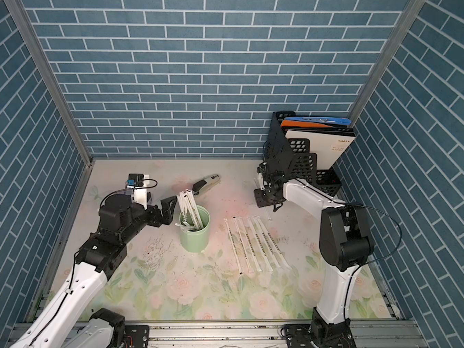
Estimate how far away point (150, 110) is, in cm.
106.7
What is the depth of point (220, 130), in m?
1.147
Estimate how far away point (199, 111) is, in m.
1.070
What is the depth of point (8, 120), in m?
0.752
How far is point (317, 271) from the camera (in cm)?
89.6
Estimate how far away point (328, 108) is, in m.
1.064
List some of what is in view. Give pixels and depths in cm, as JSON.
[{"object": "blue folder", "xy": [332, 122], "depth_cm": 96.9}, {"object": "green cylindrical cup", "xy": [196, 240], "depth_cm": 87.4}, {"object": "aluminium base rail", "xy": [371, 338], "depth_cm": 77.3}, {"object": "black mesh file holder", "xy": [281, 152], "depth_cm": 97.1}]
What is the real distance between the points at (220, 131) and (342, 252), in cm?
74.9
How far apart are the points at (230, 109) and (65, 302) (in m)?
0.883
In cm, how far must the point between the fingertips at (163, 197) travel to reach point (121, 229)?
21.1
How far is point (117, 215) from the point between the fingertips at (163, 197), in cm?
22.5
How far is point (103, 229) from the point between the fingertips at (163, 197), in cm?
22.8
